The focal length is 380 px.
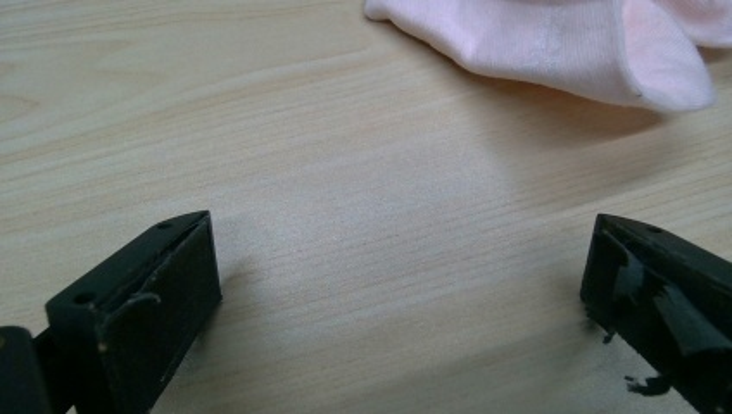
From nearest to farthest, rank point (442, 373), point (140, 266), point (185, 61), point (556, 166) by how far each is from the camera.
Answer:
point (140, 266) → point (442, 373) → point (556, 166) → point (185, 61)

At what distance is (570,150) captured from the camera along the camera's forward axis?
0.373 feet

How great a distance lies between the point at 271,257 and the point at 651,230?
0.085 metres

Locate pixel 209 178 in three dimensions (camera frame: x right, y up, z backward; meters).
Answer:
(-0.045, 0.008, -0.110)

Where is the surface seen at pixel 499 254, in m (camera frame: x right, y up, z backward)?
(0.036, -0.013, -0.099)

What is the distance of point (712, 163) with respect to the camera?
111 mm

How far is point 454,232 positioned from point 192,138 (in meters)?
0.084

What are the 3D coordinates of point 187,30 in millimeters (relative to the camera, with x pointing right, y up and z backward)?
(-66, 66, -138)

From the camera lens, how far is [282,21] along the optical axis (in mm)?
140

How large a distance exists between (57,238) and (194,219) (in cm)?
5.5

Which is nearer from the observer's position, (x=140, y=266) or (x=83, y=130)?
(x=140, y=266)

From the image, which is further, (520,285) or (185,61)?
(185,61)

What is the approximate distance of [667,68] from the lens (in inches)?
4.16

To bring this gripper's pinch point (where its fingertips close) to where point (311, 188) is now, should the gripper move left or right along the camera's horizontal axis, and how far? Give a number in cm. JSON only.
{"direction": "left", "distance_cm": 2.6}

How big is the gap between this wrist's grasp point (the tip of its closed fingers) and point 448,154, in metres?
0.027

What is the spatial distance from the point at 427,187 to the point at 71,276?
0.098m

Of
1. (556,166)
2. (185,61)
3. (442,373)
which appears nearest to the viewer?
(442,373)

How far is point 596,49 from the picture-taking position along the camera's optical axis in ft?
0.307

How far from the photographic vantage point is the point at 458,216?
0.104m

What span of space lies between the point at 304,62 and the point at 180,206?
64 millimetres

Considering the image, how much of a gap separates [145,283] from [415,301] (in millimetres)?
60

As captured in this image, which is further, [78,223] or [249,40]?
[249,40]

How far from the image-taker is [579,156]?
0.113m

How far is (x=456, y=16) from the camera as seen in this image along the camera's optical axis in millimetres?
125

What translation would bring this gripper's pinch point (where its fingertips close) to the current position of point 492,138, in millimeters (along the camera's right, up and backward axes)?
(29, 28, -3)

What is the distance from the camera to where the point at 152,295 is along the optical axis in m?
0.063

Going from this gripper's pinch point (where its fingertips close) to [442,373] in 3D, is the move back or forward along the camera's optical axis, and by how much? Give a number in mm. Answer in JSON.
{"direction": "back", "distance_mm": 26}
